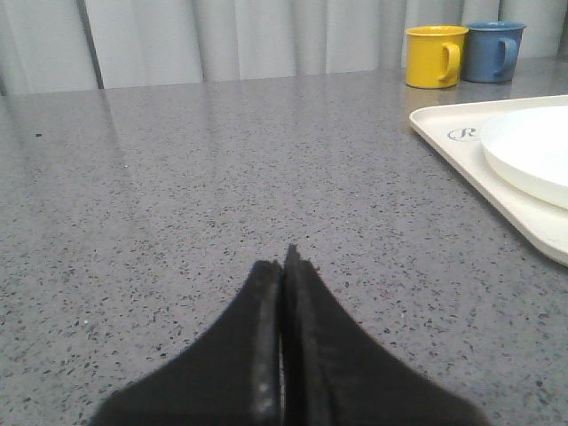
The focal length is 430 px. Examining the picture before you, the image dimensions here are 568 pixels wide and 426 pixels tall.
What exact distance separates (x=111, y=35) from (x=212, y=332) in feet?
2.14

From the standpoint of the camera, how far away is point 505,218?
0.28 meters

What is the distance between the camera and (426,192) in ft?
1.04

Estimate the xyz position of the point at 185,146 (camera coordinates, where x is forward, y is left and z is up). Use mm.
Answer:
(428, 98, 46)

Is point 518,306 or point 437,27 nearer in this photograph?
point 518,306

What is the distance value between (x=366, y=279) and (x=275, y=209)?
3.77 inches

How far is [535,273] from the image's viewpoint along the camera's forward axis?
0.747 ft

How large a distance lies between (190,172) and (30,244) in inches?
5.18

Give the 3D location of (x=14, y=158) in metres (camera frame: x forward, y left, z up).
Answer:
(0.423, 0.260, 0.034)

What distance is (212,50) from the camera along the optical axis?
0.67 meters

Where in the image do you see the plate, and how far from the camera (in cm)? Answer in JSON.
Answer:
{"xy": [532, 151], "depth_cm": 35.9}

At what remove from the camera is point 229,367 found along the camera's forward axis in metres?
0.07

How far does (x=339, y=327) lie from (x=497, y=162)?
0.27 m

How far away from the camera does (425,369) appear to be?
0.18 metres

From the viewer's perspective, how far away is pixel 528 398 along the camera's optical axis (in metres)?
0.16

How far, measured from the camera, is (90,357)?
0.19 m

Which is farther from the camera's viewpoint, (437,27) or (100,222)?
(437,27)

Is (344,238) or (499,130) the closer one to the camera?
(344,238)
